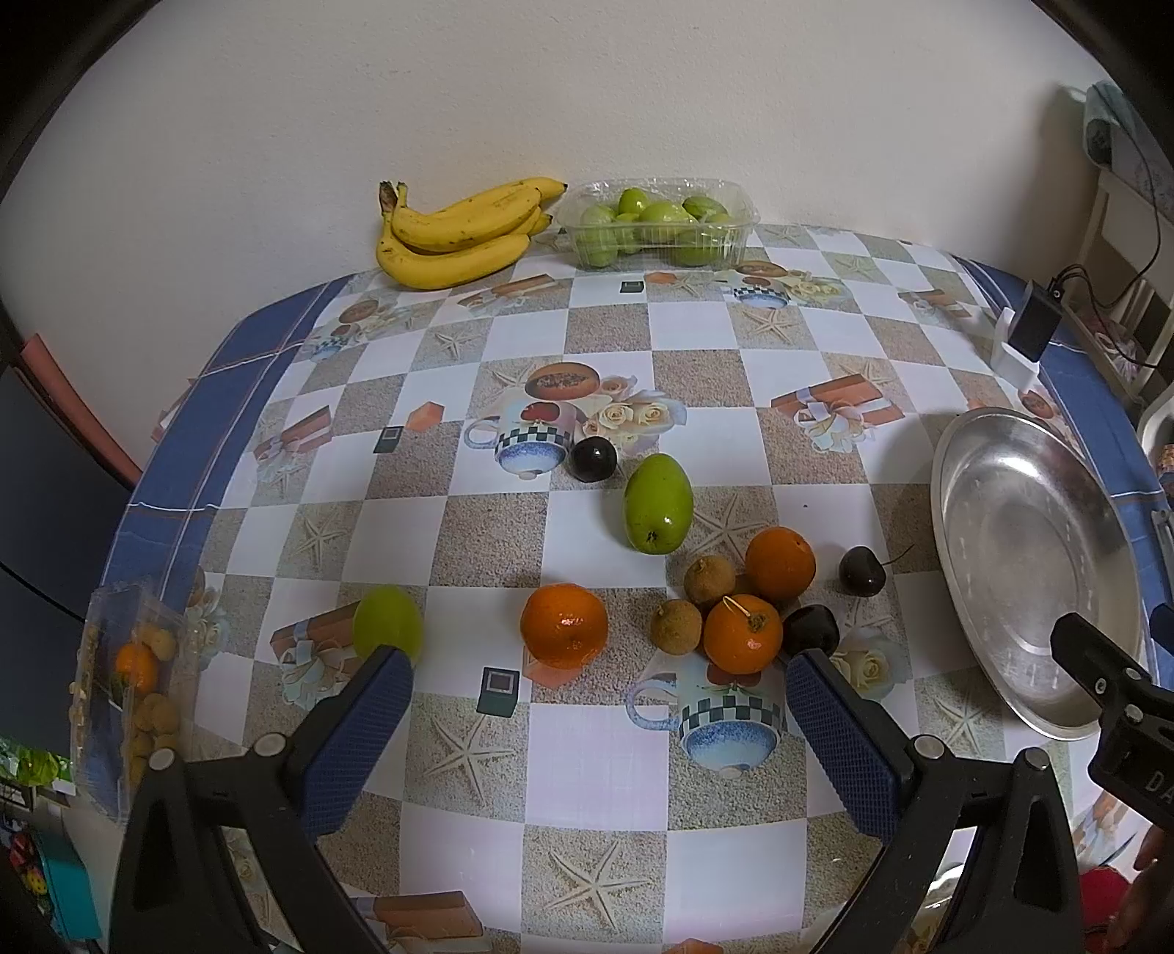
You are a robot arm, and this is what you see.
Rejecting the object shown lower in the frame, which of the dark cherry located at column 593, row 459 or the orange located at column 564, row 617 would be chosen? the dark cherry
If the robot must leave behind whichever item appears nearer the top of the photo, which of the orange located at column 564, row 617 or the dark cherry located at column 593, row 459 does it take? the orange
